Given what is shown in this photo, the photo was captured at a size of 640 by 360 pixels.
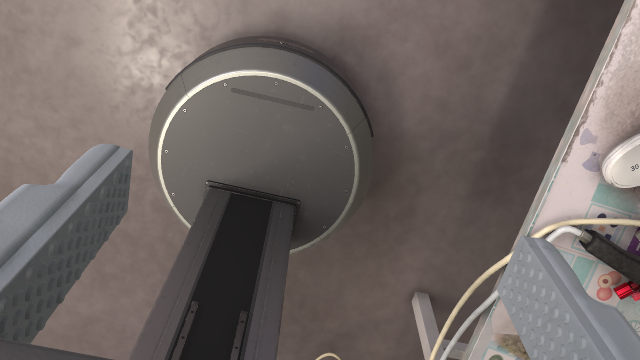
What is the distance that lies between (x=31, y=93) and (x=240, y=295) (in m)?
0.939

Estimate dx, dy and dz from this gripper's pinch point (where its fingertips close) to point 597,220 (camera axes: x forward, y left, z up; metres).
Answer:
(0.584, -0.384, -0.044)

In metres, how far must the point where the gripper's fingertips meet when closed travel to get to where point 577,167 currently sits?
0.659

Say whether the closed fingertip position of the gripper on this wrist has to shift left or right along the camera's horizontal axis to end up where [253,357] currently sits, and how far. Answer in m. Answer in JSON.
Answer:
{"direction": "left", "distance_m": 0.102}

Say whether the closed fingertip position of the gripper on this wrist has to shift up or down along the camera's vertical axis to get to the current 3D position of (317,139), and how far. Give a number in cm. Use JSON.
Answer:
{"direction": "up", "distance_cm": 10.5}

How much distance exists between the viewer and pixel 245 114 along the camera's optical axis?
1194 millimetres

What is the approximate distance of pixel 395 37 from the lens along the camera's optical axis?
136.8 centimetres

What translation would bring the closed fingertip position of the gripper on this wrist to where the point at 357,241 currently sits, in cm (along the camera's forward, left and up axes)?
(147.1, -11.3, -17.6)

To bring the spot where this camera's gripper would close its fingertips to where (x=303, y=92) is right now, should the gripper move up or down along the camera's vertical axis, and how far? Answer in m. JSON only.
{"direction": "up", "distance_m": 0.206}

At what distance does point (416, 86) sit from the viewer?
142.1 centimetres

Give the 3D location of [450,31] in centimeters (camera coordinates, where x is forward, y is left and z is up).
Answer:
(136.0, -33.5, 38.1)

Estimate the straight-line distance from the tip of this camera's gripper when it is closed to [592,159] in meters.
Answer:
0.665

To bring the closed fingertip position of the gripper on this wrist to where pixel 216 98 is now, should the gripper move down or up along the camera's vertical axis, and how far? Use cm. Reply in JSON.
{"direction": "up", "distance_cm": 19.4}

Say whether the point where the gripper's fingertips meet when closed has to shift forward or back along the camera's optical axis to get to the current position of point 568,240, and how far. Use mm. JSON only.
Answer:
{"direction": "forward", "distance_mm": 608}

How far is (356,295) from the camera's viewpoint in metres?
1.707

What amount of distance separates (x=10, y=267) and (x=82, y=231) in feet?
0.087

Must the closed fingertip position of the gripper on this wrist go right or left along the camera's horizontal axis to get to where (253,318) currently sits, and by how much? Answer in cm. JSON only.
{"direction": "left", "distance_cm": 11.2}

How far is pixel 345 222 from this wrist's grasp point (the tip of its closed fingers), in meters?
1.211

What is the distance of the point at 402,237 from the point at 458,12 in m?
0.667

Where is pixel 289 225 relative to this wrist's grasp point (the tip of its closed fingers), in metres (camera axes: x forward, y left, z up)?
(1.030, 0.070, -0.089)
